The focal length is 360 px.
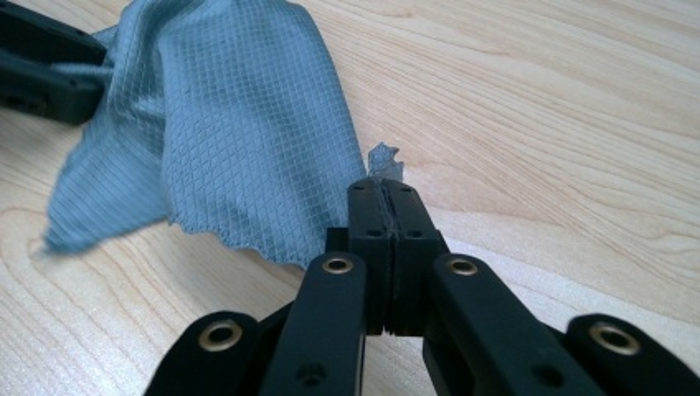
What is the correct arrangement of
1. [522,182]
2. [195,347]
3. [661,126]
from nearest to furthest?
[195,347] < [522,182] < [661,126]

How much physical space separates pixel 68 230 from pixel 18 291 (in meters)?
0.025

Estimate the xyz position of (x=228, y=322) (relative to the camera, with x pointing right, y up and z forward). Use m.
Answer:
(-0.020, -0.021, 0.061)

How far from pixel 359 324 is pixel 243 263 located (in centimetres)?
8.9

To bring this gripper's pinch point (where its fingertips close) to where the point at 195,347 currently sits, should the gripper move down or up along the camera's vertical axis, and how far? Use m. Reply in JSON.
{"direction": "down", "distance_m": 0.017}

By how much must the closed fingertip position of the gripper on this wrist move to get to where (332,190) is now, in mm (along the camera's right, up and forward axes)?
(-15, 9, 23)

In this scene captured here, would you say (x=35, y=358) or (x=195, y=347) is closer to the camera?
(x=195, y=347)

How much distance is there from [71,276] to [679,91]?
0.305 m

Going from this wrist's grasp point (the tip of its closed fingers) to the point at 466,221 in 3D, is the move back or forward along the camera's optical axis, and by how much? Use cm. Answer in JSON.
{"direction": "forward", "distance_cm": 3.6}

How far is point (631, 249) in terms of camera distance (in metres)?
0.144

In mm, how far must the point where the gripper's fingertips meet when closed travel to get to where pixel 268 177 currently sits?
43

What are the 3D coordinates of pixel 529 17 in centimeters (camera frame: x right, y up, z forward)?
(11.7, 11.7, 23.1)

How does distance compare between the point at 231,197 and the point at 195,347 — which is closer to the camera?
the point at 195,347

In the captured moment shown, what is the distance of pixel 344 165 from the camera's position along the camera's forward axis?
14.4cm

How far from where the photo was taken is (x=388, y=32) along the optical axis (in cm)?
21.7

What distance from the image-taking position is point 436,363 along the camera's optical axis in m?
0.073

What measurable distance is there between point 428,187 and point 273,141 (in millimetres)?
69

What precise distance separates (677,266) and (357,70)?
16.8cm

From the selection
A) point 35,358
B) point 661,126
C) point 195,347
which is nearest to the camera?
point 195,347

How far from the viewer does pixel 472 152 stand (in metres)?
0.168

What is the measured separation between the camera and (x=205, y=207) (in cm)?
11.4

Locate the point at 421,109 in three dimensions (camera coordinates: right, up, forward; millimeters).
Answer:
(37, 45, 182)

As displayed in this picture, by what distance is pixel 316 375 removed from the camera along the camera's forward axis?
49 mm

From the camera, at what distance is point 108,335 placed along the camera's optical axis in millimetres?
120

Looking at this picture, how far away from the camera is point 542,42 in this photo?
0.217 meters

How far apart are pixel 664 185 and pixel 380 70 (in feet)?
0.480

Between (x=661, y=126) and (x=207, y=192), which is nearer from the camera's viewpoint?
(x=207, y=192)
